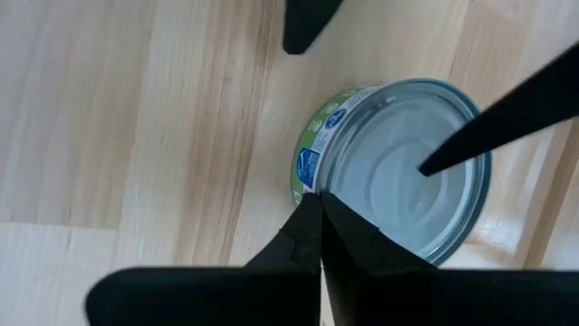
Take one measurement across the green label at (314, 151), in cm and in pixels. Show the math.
Actual size ≈ 4.7 cm
Endpoints: (291, 187), (355, 88)
Size in the image = √((355 − 291)² + (187 − 88)²) = 118 px
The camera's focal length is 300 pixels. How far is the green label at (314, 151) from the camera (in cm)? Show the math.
Distance from the camera = focal length × actual size ÷ size in the image = 300 × 4.7 ÷ 118 = 11.9 cm
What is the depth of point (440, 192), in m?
0.123
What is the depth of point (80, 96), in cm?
9.4
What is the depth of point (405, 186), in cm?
11.9
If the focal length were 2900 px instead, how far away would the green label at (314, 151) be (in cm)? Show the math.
Distance from the camera = focal length × actual size ÷ size in the image = 2900 × 4.7 ÷ 118 = 115.5 cm
